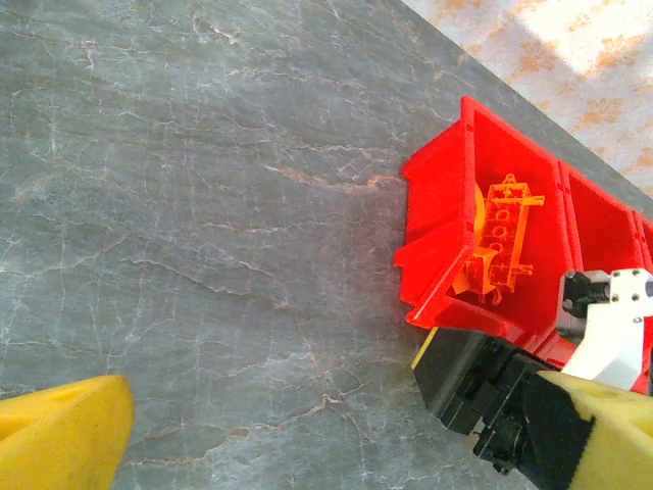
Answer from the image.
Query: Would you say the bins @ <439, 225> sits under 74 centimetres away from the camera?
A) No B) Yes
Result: B
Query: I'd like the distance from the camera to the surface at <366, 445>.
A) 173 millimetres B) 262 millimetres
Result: B
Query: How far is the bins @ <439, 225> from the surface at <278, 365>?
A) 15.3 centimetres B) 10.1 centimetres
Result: A
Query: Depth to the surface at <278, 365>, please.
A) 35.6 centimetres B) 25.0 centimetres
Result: B
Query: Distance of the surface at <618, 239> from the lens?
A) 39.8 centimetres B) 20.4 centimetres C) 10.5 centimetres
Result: A
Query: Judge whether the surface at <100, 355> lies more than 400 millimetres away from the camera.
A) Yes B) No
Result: B
